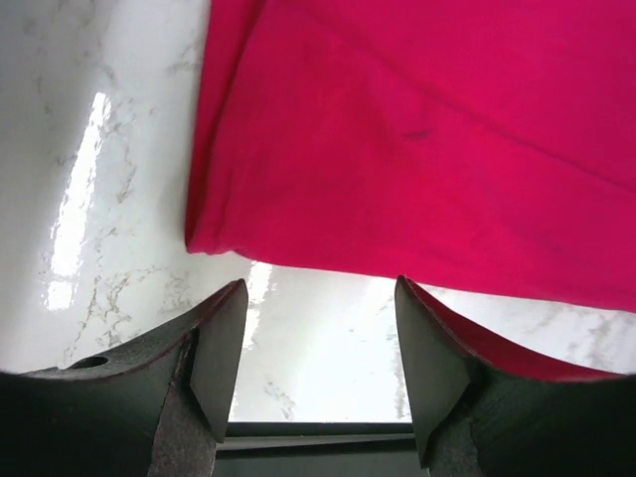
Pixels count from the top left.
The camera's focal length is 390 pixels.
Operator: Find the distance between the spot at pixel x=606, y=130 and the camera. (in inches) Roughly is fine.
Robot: 12 inches.
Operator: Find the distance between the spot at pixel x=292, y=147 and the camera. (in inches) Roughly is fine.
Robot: 9 inches.
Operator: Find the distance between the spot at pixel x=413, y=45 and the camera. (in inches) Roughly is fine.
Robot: 9 inches.
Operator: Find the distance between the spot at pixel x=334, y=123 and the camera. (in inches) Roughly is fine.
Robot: 9 inches.
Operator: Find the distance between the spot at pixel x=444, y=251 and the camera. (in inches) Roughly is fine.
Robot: 11 inches.
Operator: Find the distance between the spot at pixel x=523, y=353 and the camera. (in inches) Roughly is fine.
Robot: 3 inches.
